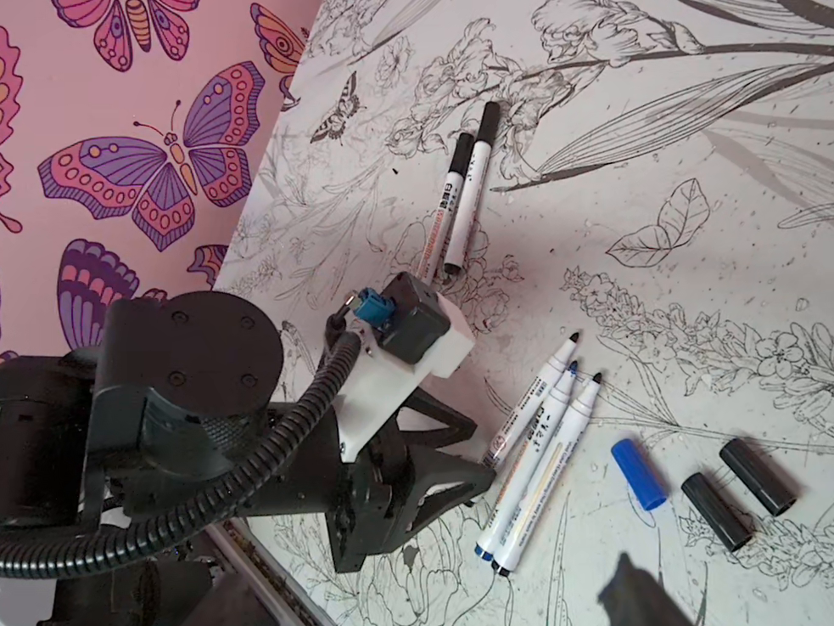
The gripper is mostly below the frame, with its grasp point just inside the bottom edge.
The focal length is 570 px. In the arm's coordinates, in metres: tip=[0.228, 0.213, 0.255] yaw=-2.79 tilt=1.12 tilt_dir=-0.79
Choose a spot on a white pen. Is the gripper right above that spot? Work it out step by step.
White pen: at (577, 414)
Going straight down, the gripper lands at: (777, 601)
Offset right in the picture ≈ -0.079 m
Offset up in the picture ≈ 0.093 m
Picture right, in the arm's axes = (cos(yaw), sin(yaw)) = (cos(-2.79), sin(-2.79)) = (-0.939, -0.344)
Picture up, in the arm's axes = (-sin(yaw), cos(yaw)) = (0.344, -0.939)
Move = offset right * picture right + offset up * picture up = -0.079 * (-0.939, -0.344) + 0.093 * (0.344, -0.939) = (0.106, -0.060) m
Target = tip + move = (0.228, 0.213) + (0.106, -0.060) = (0.334, 0.153) m
Length of the move = sqrt(0.106^2 + (-0.060)^2) = 0.122 m
Lined up (within 0.02 m)? 0.122 >= 0.02, so no
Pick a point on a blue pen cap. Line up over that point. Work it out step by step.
Blue pen cap: at (645, 485)
Going straight down, the gripper lands at: (777, 601)
Offset right in the picture ≈ -0.046 m
Offset up in the picture ≈ 0.051 m
Picture right, in the arm's axes = (cos(yaw), sin(yaw)) = (cos(-2.79), sin(-2.79)) = (-0.939, -0.344)
Picture up, in the arm's axes = (-sin(yaw), cos(yaw)) = (0.344, -0.939)
Move = offset right * picture right + offset up * picture up = -0.046 * (-0.939, -0.344) + 0.051 * (0.344, -0.939) = (0.061, -0.032) m
Target = tip + move = (0.228, 0.213) + (0.061, -0.032) = (0.289, 0.181) m
Length of the move = sqrt(0.061^2 + (-0.032)^2) = 0.069 m
Lined up before the move (within 0.02 m)? 0.069 >= 0.02, so no
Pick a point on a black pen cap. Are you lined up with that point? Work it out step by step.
Black pen cap: at (752, 470)
Going straight down, the gripper lands at: (777, 601)
Offset right in the picture ≈ 0.006 m (measured parallel to the ground, though from here the point appears left of the landing spot)
Offset up in the picture ≈ 0.051 m
Picture right, in the arm's axes = (cos(yaw), sin(yaw)) = (cos(-2.79), sin(-2.79)) = (-0.939, -0.344)
Picture up, in the arm's axes = (-sin(yaw), cos(yaw)) = (0.344, -0.939)
Move = offset right * picture right + offset up * picture up = 0.006 * (-0.939, -0.344) + 0.051 * (0.344, -0.939) = (0.012, -0.050) m
Target = tip + move = (0.228, 0.213) + (0.012, -0.050) = (0.240, 0.163) m
Length of the move = sqrt(0.012^2 + (-0.050)^2) = 0.051 m
Lined up (within 0.02 m)? 0.051 >= 0.02, so no
